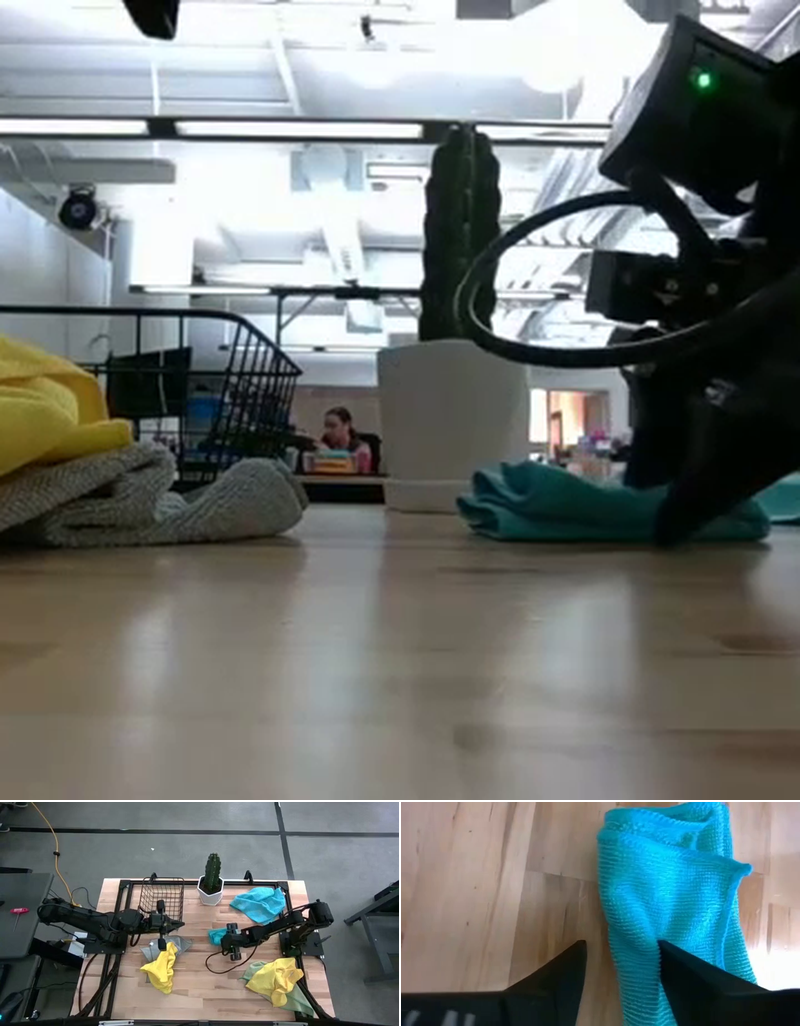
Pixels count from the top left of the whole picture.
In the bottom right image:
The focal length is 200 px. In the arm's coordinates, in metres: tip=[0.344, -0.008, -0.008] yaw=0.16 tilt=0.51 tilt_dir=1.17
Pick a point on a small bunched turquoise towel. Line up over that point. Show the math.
Small bunched turquoise towel: at (675, 909)
Where the gripper would land: (623, 948)
Offset right in the image ~ 0.028 m
Offset up in the image ~ 0.022 m
Image right, in the arm's axes = (cos(yaw), sin(yaw)) = (cos(0.16), sin(0.16)) = (0.987, 0.159)
Image up, in the arm's axes = (-sin(yaw), cos(yaw)) = (-0.159, 0.987)
Move = offset right * image right + offset up * image up = 0.028 * (0.987, 0.159) + 0.022 * (-0.159, 0.987) = (0.024, 0.026) m
Goal = tip + move = (0.344, -0.008) + (0.024, 0.026) = (0.368, 0.018) m
Distance to move = sqrt(0.024**2 + 0.026**2) = 0.035 m
Lined up before the move (within 0.02 m)? 0.035 >= 0.02, so no
